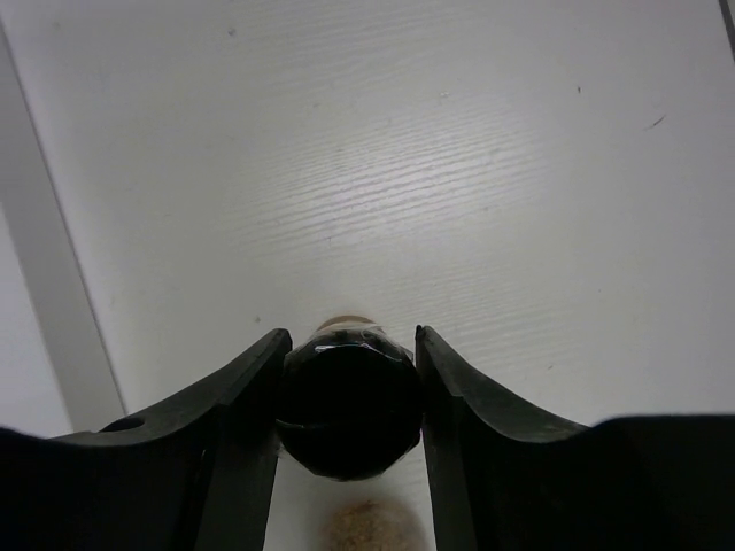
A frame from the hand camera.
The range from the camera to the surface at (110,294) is 23.2 cm.
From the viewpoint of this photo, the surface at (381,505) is 23.0 cm away.
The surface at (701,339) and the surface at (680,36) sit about 16.5 cm from each other.
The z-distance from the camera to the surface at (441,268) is 23.6 cm.
